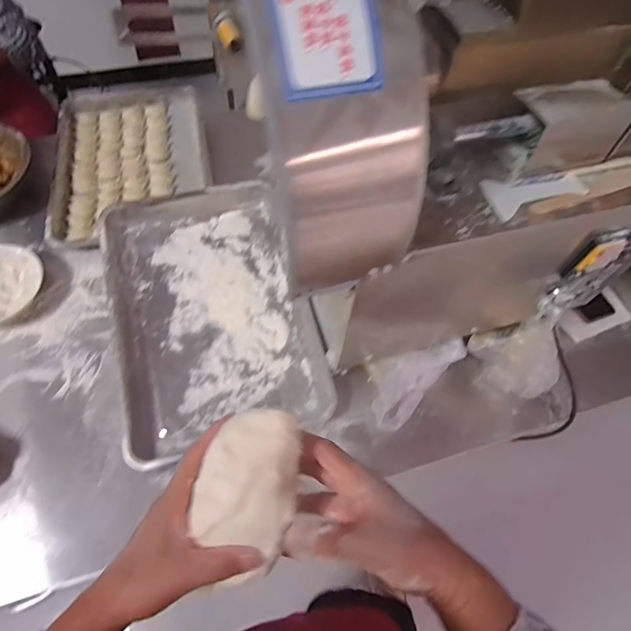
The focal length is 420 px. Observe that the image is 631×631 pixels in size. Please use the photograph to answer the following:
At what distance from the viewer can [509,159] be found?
548 millimetres

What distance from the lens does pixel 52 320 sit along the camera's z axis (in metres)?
0.82

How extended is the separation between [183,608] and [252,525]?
2.097 ft

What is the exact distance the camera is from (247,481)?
29.3 cm

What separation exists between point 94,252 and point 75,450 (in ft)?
1.35

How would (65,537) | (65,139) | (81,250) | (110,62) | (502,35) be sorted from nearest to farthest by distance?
(502,35) < (65,537) < (81,250) < (65,139) < (110,62)

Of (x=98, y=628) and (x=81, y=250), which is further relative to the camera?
(x=81, y=250)

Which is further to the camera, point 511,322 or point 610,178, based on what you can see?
point 511,322

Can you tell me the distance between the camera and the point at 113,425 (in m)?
0.71

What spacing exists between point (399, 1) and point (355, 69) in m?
0.06

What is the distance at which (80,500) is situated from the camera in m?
0.67

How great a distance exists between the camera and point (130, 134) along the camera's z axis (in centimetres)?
108.2

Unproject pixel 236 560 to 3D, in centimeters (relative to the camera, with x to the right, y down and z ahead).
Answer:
(-5.5, 17.2, 29.6)

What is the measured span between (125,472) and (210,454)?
46.4 cm

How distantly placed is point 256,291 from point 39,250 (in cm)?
50.3

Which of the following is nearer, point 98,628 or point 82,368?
point 98,628

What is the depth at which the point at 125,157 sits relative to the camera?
104.1 cm

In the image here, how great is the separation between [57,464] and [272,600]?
0.50m

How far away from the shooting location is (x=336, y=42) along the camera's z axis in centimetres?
31.7

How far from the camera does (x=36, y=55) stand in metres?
1.18

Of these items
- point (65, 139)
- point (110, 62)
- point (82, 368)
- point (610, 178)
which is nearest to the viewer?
point (610, 178)

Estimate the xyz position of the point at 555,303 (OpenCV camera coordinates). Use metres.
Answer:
(0.390, -0.019, 0.684)

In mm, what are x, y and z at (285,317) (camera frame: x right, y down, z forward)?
(-58, 5, 811)
